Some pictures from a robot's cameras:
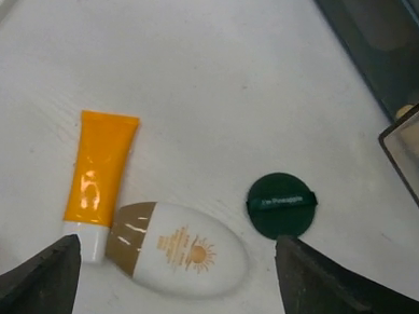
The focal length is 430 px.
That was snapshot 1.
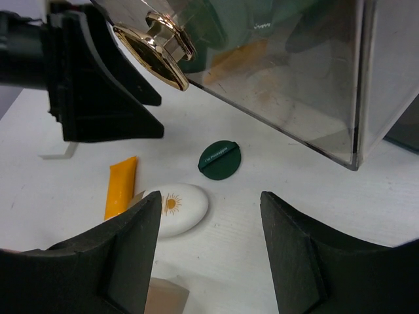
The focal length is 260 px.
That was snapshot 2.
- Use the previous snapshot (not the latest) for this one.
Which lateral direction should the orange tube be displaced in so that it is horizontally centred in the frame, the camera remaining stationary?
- right
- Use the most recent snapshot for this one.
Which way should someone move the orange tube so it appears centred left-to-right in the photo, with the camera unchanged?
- right
